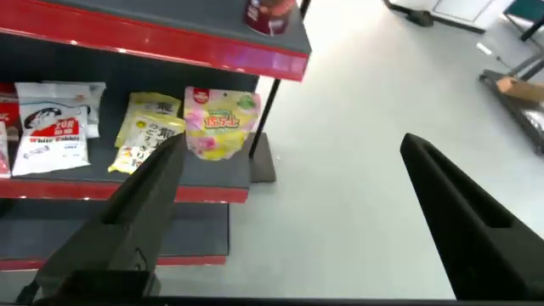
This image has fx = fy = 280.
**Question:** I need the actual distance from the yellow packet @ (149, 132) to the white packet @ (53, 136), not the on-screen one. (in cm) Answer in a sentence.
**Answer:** The distance is about 19.9 centimeters.

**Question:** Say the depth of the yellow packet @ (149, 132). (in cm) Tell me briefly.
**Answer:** 72.0 centimeters or so.

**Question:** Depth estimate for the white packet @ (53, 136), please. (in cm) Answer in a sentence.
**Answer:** The depth is 62.5 centimeters.

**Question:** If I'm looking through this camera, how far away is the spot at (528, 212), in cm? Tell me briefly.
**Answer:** 194.7 centimeters, roughly.

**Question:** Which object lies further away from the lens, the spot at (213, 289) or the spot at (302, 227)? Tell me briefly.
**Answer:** Probably the spot at (302, 227).

